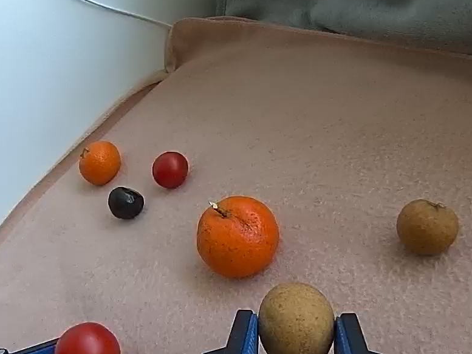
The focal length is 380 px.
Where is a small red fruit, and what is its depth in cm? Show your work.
Pixel: (169, 169)
Edges: (161, 186), (178, 152)
Size in pixels = sqrt((178 - 161)**2 + (186 - 152)**2) = 38 px
Actual size ~ 2.6 cm
Distance from the camera = focal length * actual size / size in pixels = 380 * 2.6 / 38 = 26.0 cm
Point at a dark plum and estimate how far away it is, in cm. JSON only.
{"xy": [126, 202], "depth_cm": 23.2}
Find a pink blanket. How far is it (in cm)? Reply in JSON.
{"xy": [411, 119], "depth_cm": 21.9}
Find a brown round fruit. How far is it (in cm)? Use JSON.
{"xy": [297, 334], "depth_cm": 11.1}
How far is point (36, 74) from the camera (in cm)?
26.7
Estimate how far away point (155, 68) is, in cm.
36.3
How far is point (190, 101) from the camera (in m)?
0.315
